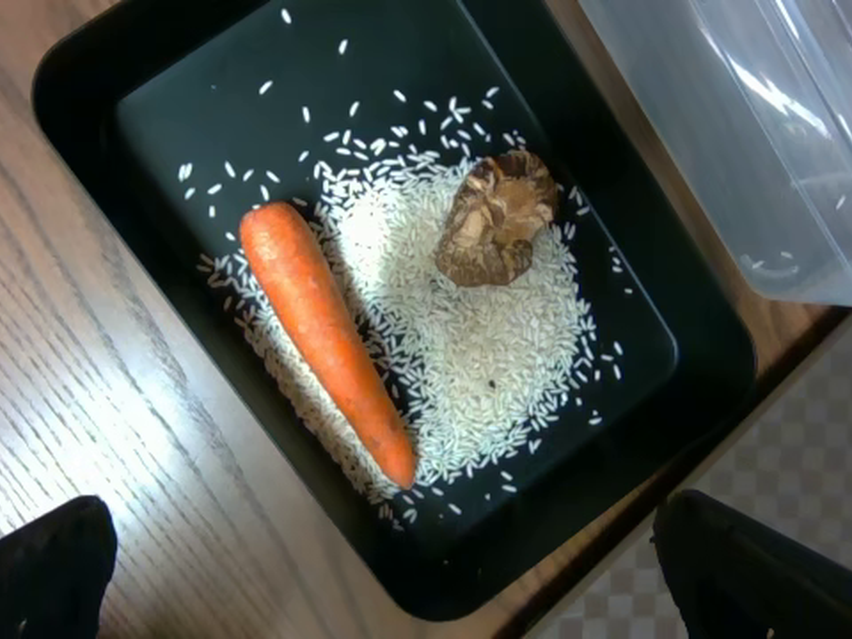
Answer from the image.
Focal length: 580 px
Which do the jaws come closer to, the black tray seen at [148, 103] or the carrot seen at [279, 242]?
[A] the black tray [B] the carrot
[B]
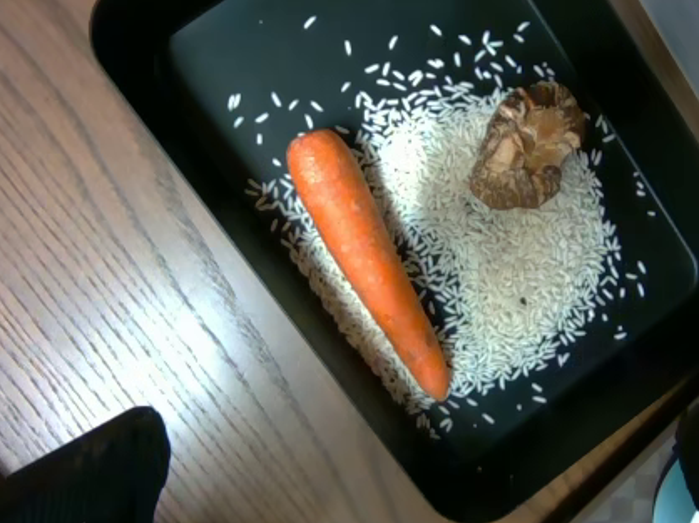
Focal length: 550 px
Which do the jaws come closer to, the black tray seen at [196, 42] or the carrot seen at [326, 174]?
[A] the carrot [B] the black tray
[A]
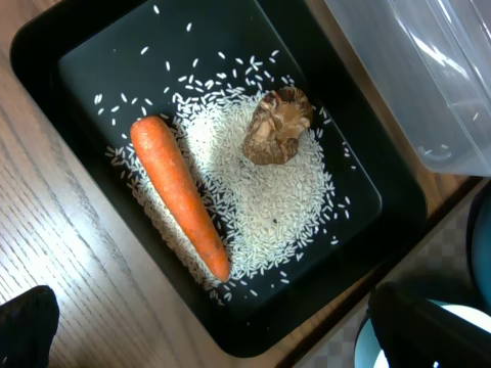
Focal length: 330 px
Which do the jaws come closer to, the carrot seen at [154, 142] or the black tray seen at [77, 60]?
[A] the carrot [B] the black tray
[A]
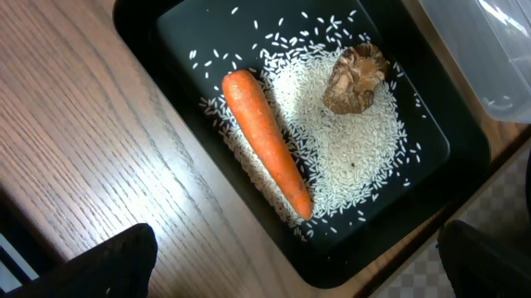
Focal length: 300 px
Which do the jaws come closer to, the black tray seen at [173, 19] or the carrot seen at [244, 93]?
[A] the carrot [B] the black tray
[A]
